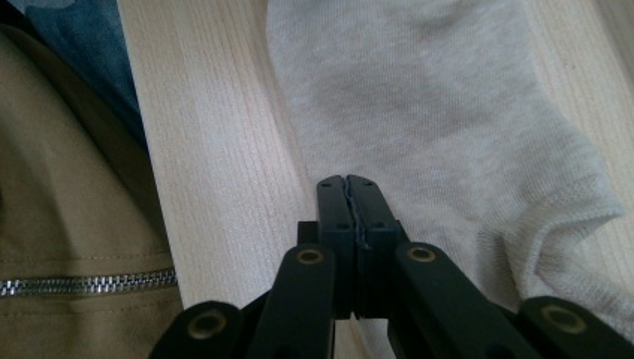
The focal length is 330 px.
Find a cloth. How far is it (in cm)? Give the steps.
Position in the image: (420, 111)
Opposite edges: (308, 170), (603, 170)
Apparent size = 603 - 308 = 295 px
Real size: about 9.7 cm
Depth = focal length * real size / apparent size = 330 * 9.7 / 295 = 10.9 cm
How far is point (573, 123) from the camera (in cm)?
11.0
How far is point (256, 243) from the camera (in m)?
0.12
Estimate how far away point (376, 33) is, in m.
0.12
